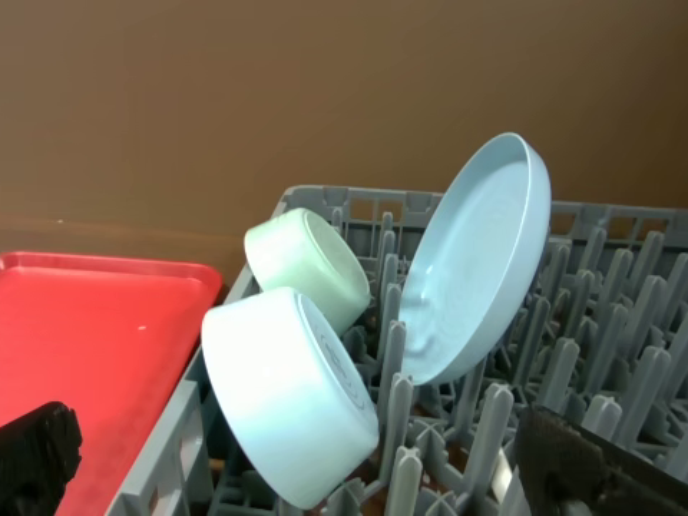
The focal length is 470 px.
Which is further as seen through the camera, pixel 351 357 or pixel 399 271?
pixel 399 271

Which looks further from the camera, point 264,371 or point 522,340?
point 522,340

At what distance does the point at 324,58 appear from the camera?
544 millimetres

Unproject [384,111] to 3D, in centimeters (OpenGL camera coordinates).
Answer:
(4.8, 17.7, -56.6)

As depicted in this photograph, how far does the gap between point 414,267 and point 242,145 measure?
0.974ft

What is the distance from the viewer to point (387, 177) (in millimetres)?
599

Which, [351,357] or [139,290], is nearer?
[351,357]

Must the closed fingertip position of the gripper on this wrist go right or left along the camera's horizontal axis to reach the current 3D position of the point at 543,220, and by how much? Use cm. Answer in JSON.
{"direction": "right", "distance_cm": 11.8}

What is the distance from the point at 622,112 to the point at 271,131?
1.325 feet

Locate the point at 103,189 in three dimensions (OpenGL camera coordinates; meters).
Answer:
(-0.344, 0.098, -0.633)

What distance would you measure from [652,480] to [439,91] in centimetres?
53.9

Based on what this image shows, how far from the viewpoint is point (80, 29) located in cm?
54.6

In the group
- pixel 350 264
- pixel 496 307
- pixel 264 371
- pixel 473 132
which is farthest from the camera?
pixel 473 132

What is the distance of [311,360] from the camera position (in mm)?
214

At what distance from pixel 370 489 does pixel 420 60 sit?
45.1 cm

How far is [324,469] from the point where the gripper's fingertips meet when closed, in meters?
0.137

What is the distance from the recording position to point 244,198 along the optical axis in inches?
24.53

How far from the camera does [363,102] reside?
1.847 feet

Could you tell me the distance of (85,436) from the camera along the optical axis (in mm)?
310

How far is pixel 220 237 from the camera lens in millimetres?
641

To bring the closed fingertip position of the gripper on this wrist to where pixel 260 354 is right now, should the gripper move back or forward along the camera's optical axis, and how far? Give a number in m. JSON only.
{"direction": "forward", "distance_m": 0.120}

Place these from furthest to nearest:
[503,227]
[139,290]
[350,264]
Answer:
[139,290] → [350,264] → [503,227]

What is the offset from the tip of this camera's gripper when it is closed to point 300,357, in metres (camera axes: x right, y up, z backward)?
(-0.010, -0.011, -0.119)

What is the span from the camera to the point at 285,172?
604 mm

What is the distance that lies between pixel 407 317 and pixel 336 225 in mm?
171

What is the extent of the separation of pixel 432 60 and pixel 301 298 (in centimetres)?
39.7

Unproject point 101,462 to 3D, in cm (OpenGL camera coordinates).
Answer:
(-16.1, -13.6, -29.2)
